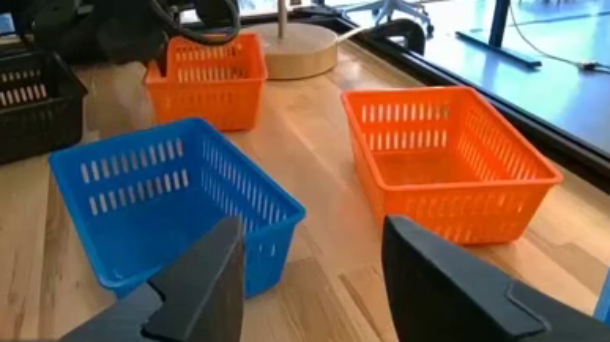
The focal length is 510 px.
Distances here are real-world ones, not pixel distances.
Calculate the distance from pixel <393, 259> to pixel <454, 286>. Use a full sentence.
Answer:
Pixel <393, 259> and pixel <454, 286> are 2.4 centimetres apart.
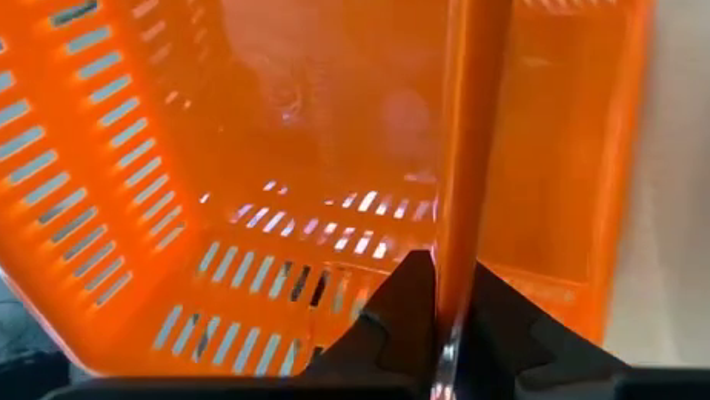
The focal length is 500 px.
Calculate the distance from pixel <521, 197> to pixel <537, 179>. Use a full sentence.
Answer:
Pixel <521, 197> and pixel <537, 179> are 1.1 centimetres apart.
